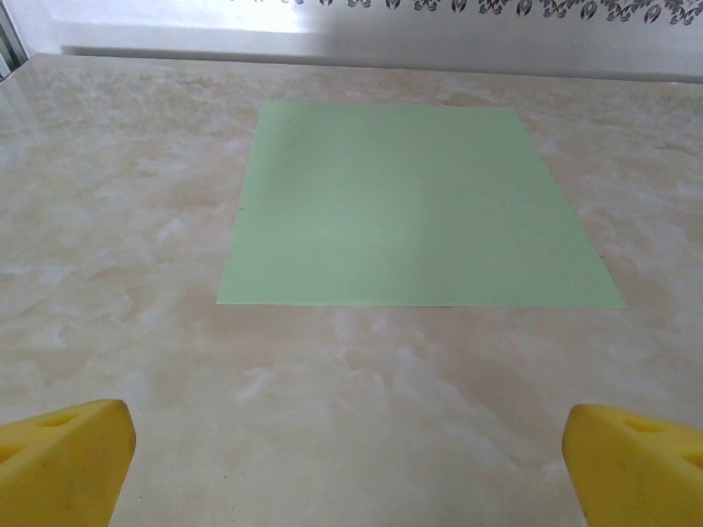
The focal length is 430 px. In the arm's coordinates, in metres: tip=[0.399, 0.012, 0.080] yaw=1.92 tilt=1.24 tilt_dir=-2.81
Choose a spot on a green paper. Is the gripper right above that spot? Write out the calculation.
Green paper: pixel (375, 205)
Where the gripper would land: (332, 517)
Error right in the image ≈ 0.020 m
Error up in the image ≈ 0.162 m
Image right, in the arm's axes = (cos(yaw), sin(yaw)) = (cos(1.92), sin(1.92)) = (-0.342, 0.940)
Image up, in the arm's axes = (-sin(yaw), cos(yaw)) = (-0.940, -0.342)
Move = error right × image right + error up × image up = 0.020 × (-0.342, 0.940) + 0.162 × (-0.940, -0.342) = (-0.159, -0.037) m
Target = tip + move = (0.399, 0.012) + (-0.159, -0.037) = (0.240, -0.025) m
Length of the move = √((-0.159)² + (-0.037)²) = 0.163 m
Lined up (within 0.02 m)? 0.163 ≥ 0.02, so no
